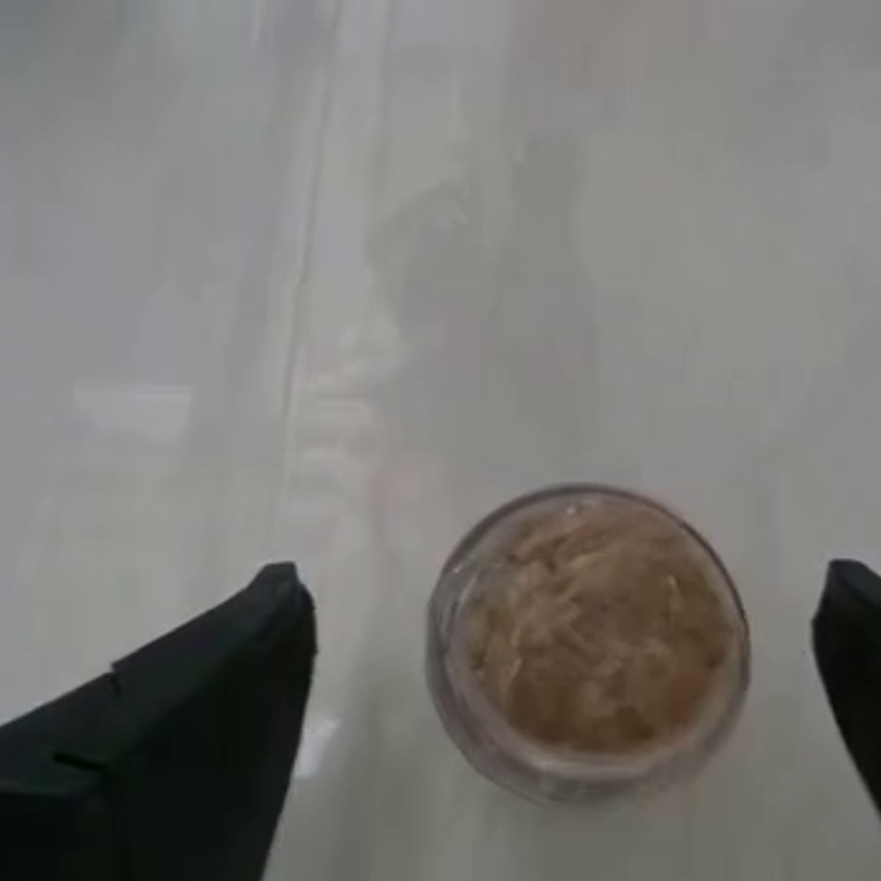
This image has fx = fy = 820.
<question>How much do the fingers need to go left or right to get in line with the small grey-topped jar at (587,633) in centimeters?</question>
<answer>Roughly 0.1 cm to the right.</answer>
